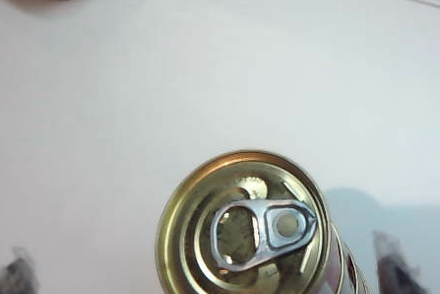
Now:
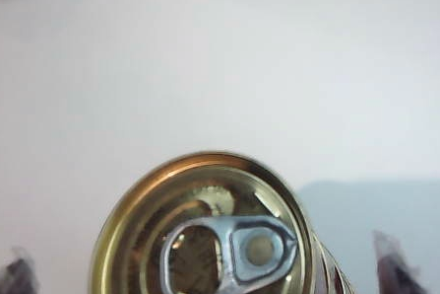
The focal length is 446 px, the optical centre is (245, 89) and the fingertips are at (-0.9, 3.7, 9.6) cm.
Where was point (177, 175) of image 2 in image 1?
[223, 167]
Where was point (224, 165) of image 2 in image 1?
[260, 161]
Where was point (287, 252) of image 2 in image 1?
[309, 226]
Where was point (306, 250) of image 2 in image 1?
[323, 225]
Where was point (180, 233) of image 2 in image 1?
[225, 211]
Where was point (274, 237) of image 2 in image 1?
[298, 215]
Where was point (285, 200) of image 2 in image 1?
[308, 188]
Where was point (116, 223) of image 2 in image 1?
[176, 202]
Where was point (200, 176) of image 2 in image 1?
[240, 169]
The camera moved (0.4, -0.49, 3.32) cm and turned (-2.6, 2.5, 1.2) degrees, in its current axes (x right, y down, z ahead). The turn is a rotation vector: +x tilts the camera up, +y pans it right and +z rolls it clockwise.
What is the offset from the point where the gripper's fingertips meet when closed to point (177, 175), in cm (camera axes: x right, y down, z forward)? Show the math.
In image 1: (223, 167)
Lens distortion: small
Without the rotation = (223, 167) rotated by (2.6, -2.5, -1.2) degrees = (205, 147)
Disparity in x = 205 - 177 = 28 px
Pixels from centre = 205 - 245 = -40 px
Depth = (focal length * move right - pixels from centre * move ahead) / disparity = (446 * 0.4 - (-40) * 3.32) / 28 = (178.4 - (-132.8)) / 28 = 311.2 / 28 = 11.1 cm
Right of the camera = (x - centre x) * depth / focal length = (177 - 245) * 11.1 / 446 = -1.7 cm
Down from the camera = (y - centre y) * depth / focal length = (175 - 89) * 11.1 / 446 = 2.1 cm
From the fingertips = (right, down, depth) - fingertips = (-1.7, 2.1, 11.1) - (-0.9, 3.7, 9.6) = (-0.8, -1.6, 1.5) cm
Would the fingertips close on that exact spot? no
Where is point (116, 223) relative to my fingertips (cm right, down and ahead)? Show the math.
In image 1: (176, 202)
Lens distortion: small
Without the rotation = (176, 202) rotated by (2.6, -2.5, -1.2) degrees = (159, 183)
Disparity in x = 159 - 116 = 43 px
Pixels from centre = 159 - 245 = -86 px
Depth = (focal length * move right - pixels from centre * move ahead) / disparity = (446 * 0.4 - (-86) * 3.32) / 43 = (178.4 - (-285.52)) / 43 = 463.92 / 43 = 10.8 cm
Right of the camera = (x - centre x) * depth / focal length = (116 - 245) * 10.8 / 446 = -3.1 cm
Down from the camera = (y - centre y) * depth / focal length = (223 - 89) * 10.8 / 446 = 3.2 cm
From the fingertips = (right, down, depth) - fingertips = (-3.1, 3.2, 10.8) - (-0.9, 3.7, 9.6) = (-2.2, -0.5, 1.2) cm
Would the fingertips close on that exact spot? maybe
